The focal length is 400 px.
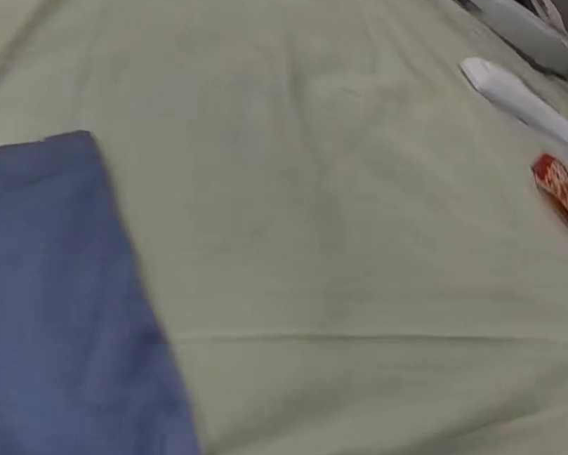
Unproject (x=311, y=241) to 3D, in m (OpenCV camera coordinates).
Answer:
(0.010, 0.005, 0.147)

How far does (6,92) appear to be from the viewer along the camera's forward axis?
0.521ft

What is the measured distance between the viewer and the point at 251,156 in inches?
6.52

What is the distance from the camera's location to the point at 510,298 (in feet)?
0.555

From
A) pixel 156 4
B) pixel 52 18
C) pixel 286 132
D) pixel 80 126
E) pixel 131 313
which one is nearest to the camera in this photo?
pixel 131 313

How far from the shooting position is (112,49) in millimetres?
197

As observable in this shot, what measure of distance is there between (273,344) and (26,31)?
23.4 cm

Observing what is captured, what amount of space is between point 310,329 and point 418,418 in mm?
47

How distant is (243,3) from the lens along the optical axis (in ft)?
0.902

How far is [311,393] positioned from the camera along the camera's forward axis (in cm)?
11.2

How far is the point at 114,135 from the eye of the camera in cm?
15.4

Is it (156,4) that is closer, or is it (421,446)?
(421,446)

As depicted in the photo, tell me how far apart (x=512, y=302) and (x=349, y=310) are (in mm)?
90

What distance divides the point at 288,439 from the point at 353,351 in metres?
0.037

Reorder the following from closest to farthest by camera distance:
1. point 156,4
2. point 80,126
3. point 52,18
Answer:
point 80,126 < point 52,18 < point 156,4

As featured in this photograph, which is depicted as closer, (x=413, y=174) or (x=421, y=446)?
(x=421, y=446)

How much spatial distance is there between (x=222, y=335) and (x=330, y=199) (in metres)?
0.075

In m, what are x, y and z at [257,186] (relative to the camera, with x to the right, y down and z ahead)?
(-0.010, -0.016, 0.156)

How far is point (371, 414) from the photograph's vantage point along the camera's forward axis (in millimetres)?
114

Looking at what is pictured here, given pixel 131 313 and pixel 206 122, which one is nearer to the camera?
pixel 131 313

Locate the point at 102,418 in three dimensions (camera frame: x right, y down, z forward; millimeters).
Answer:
(-48, 50, 90)

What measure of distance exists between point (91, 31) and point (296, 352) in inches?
8.40

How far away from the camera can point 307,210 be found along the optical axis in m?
0.156
